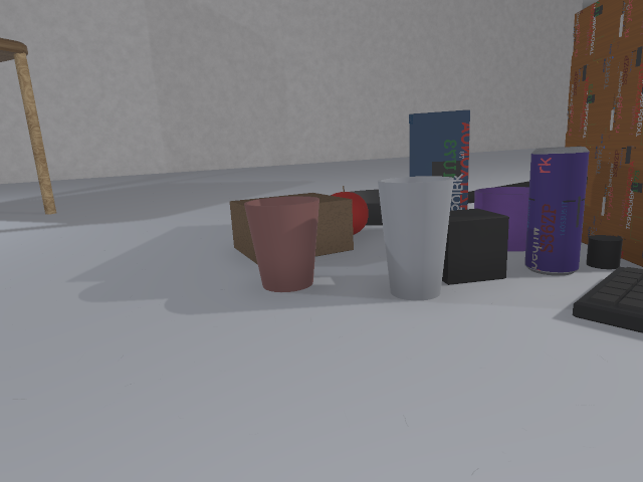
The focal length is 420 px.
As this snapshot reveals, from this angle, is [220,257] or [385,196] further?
[220,257]

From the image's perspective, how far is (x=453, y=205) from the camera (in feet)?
1.606

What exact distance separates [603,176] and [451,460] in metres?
0.475

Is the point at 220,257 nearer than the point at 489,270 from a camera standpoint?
No

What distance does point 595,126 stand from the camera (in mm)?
534

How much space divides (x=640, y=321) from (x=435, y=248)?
16.0cm

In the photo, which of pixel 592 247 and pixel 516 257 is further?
pixel 516 257

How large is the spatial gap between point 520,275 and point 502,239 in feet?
0.171

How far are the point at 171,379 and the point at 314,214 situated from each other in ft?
0.709

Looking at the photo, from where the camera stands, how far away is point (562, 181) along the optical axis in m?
0.421

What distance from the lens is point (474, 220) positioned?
424 mm

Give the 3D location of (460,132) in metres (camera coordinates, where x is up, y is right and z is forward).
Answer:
(0.123, 0.157, 0.469)

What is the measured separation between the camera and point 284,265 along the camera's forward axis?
16.88 inches

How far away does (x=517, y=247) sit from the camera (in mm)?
547

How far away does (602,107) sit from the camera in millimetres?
519

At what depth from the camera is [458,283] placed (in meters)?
0.436

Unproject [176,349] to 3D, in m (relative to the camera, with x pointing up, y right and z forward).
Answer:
(-0.085, -0.113, 0.323)
